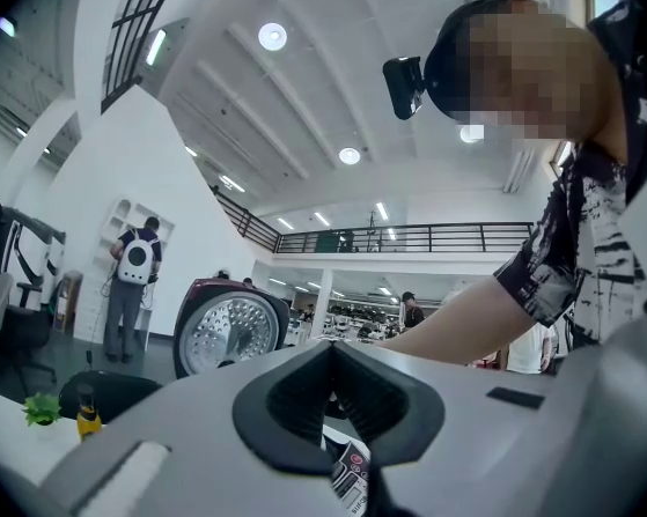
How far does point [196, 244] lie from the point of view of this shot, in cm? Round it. Roughly 278 cm
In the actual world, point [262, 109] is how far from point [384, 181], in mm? Roughly 4676 mm
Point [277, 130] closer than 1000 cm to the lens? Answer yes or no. Yes
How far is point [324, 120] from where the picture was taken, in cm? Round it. Roughly 460 cm
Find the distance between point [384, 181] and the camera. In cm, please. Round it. Roughly 544 cm
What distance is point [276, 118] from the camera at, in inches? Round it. Roughly 184 in
